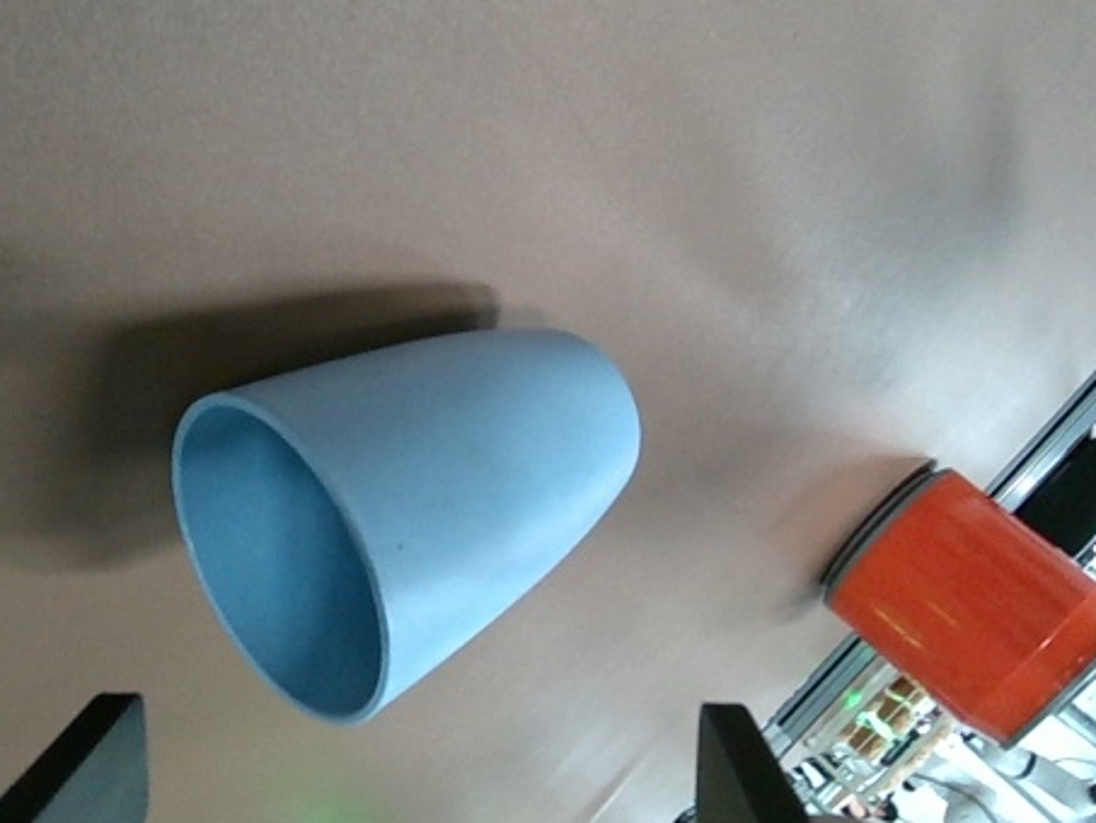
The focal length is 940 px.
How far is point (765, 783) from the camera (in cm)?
12.4
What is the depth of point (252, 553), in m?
0.24
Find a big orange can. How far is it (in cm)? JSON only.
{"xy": [961, 596], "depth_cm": 82.6}
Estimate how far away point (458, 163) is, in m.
0.22
